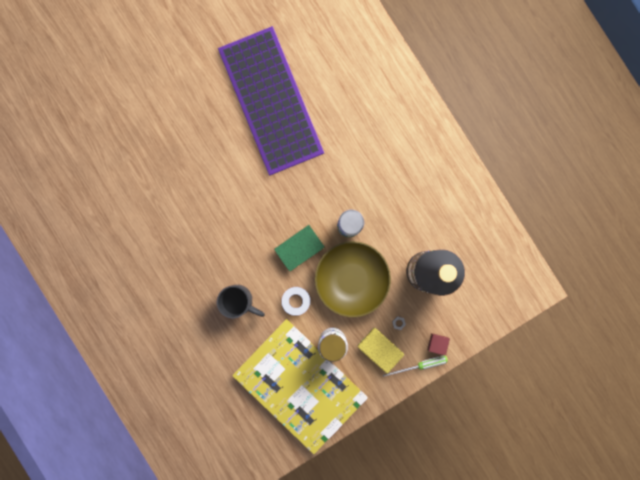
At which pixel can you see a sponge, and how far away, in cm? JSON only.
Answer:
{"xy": [299, 248], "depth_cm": 172.8}

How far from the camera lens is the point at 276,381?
5.665 feet

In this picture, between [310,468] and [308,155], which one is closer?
[308,155]

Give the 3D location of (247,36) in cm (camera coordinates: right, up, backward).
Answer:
(-15.8, 44.3, -175.7)

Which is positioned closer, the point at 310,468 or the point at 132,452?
the point at 132,452

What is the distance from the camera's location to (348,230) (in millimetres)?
1624

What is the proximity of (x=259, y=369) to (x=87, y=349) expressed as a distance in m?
0.379

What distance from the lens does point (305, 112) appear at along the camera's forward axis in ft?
5.746

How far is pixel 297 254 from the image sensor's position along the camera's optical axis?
1.727m

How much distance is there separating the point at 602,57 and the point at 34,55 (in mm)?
1841

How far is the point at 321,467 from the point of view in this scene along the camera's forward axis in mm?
2671

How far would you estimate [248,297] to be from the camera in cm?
167.8

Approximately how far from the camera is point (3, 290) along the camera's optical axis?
156.2 centimetres

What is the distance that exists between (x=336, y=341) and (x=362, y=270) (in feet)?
0.650

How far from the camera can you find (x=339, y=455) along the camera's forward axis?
8.766ft

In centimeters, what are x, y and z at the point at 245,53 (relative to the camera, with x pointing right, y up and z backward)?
(-16.2, 40.5, -175.3)

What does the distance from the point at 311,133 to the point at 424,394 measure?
1.244m

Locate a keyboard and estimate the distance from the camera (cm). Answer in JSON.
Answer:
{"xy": [271, 100], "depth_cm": 175.3}
